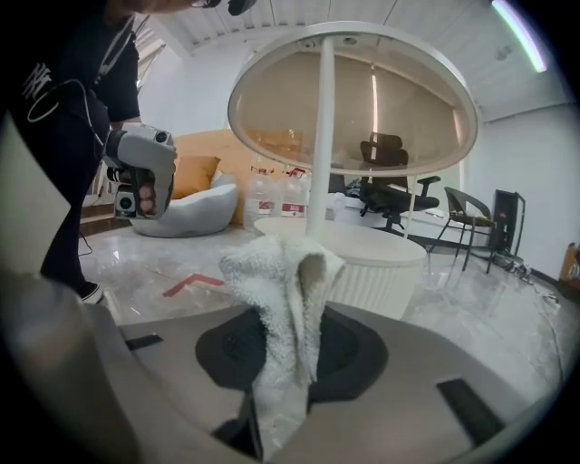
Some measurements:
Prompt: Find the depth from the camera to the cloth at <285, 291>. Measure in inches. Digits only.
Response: 3.5

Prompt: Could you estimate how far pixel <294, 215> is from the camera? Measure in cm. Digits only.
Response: 104.1

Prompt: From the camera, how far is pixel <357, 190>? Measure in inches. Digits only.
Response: 54.7

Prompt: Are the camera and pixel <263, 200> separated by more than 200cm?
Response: No

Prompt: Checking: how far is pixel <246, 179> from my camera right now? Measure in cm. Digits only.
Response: 128.4

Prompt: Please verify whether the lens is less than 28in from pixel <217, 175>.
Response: No

